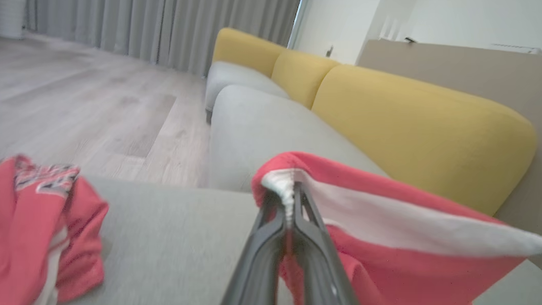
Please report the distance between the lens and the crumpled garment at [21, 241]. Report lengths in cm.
The depth is 16.9 cm.
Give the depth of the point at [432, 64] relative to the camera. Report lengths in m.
Depth: 1.217 m.
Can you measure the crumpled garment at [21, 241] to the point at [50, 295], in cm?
Somewhere around 4.3 cm.
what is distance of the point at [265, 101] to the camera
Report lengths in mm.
The point at [265, 101] sits about 1201 mm away.
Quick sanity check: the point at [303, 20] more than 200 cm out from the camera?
yes
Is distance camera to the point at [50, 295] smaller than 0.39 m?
yes
